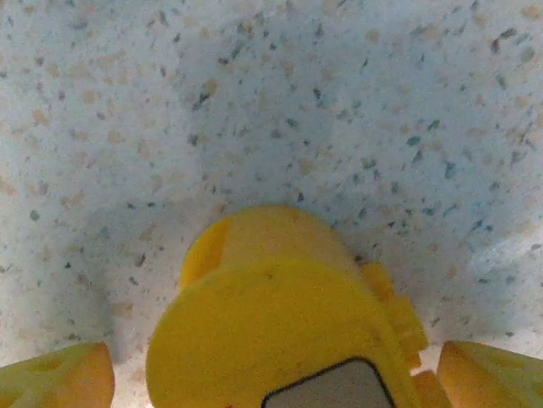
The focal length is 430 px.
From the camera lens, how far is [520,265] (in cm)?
9.5

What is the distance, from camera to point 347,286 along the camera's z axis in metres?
0.06

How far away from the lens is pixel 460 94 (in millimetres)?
85

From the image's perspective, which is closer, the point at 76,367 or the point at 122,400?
the point at 76,367

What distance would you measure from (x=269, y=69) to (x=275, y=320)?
4.7 centimetres

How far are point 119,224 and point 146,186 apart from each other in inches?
0.41

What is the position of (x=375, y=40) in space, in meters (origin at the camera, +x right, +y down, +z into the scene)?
(0.020, -0.031, 0.082)

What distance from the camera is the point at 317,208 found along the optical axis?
0.295ft

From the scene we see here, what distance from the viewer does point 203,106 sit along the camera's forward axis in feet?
0.28

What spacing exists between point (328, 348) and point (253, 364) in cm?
1.1

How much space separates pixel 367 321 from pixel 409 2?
2.33 inches

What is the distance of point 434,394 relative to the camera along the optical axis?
0.238 ft

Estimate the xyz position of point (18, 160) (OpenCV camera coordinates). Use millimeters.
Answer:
(-51, -9, 85)

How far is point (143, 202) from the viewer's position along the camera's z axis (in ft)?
0.29

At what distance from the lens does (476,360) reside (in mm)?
78

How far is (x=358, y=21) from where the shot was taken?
0.08m

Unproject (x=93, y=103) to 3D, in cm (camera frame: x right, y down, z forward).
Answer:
(-3.5, -2.0, 8.3)

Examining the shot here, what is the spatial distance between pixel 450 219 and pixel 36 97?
8.7cm

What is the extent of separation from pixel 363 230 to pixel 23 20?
7.8 cm
